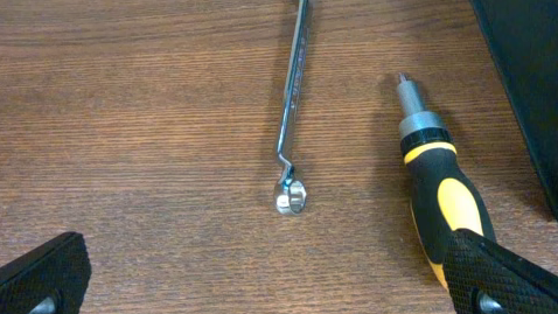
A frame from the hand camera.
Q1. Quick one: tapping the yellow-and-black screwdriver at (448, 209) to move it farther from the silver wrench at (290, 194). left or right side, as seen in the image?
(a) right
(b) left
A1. (b) left

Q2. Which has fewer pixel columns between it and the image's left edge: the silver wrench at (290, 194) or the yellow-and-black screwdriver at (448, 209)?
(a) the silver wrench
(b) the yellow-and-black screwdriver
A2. (a) the silver wrench

